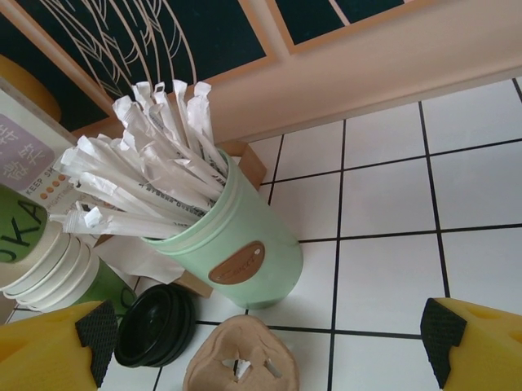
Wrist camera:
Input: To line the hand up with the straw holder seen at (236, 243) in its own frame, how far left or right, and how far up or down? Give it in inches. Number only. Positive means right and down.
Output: (-0.9, 3.3)
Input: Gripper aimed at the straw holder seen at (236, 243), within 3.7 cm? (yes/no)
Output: no
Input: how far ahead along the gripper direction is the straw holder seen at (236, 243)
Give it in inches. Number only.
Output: 6.3
